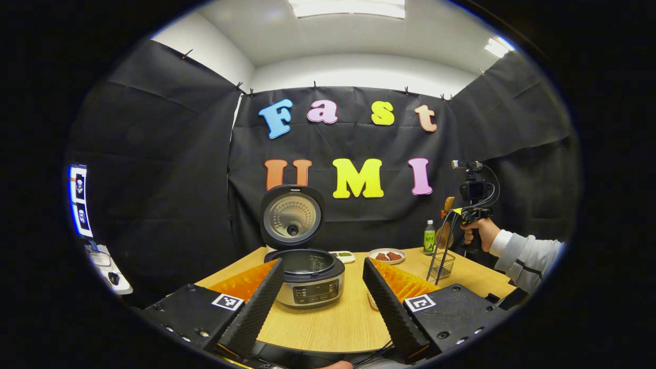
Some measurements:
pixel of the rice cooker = (309,279)
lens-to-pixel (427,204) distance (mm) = 1030
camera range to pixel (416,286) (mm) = 83
